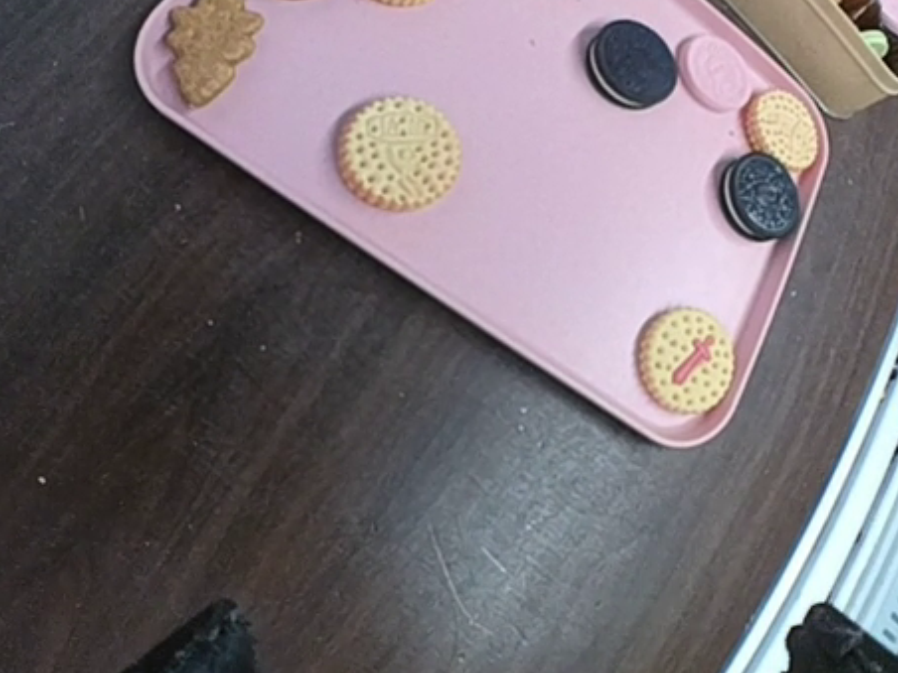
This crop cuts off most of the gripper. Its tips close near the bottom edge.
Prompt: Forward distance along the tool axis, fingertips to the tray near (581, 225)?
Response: Roughly 218mm

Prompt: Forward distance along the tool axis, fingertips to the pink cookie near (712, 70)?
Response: Roughly 288mm

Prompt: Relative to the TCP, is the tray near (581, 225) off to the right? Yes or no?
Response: Yes

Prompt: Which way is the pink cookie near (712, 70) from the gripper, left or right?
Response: Right

